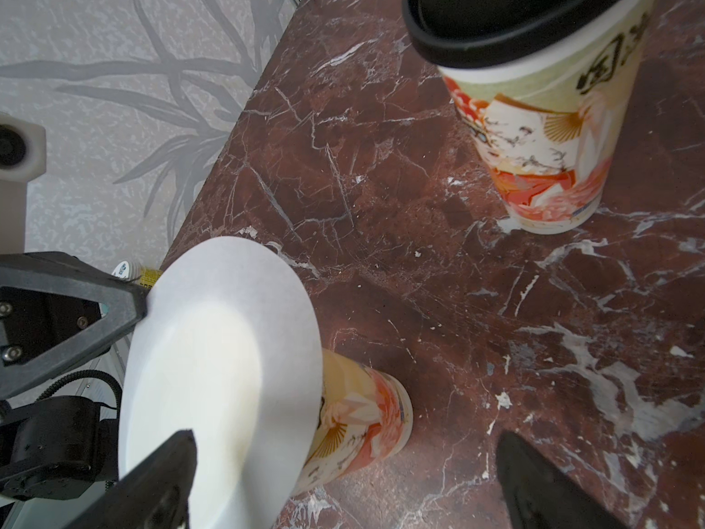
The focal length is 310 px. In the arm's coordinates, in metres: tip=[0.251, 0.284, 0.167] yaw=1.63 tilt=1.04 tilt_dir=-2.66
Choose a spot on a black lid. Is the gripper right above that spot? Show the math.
Black lid: pixel (469, 29)
Where the gripper would land: (476, 436)
Error right in the image ≈ 0.060 m, after correcting for the viewing angle (in raw pixels, the point is left of the landing spot)
Error up in the image ≈ 0.120 m
Image right, in the arm's axes = (cos(yaw), sin(yaw)) = (cos(1.63), sin(1.63)) = (-0.059, 0.998)
Image up, in the arm's axes = (-sin(yaw), cos(yaw)) = (-0.998, -0.059)
Move = error right · image right + error up · image up = 0.060 · (-0.059, 0.998) + 0.120 · (-0.998, -0.059) = (-0.123, 0.053) m
New position = tip + move = (0.251, 0.284) + (-0.123, 0.053) = (0.128, 0.337) m
Distance to move = √((-0.123)² + 0.053²) = 0.134 m
Lined up (within 0.02 m)? 0.134 ≥ 0.02, so no
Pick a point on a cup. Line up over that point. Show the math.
Cup: pixel (536, 58)
Where the gripper would land: (476, 436)
Error right in the image ≈ 0.077 m
Error up in the image ≈ 0.109 m
Image right, in the arm's axes = (cos(yaw), sin(yaw)) = (cos(1.63), sin(1.63)) = (-0.059, 0.998)
Image up, in the arm's axes = (-sin(yaw), cos(yaw)) = (-0.998, -0.059)
Move = error right · image right + error up · image up = 0.077 · (-0.059, 0.998) + 0.109 · (-0.998, -0.059) = (-0.113, 0.070) m
New position = tip + move = (0.251, 0.284) + (-0.113, 0.070) = (0.138, 0.354) m
Distance to move = √((-0.113)² + 0.070²) = 0.133 m
Already lined up (within 0.02 m)? 0.133 ≥ 0.02, so no
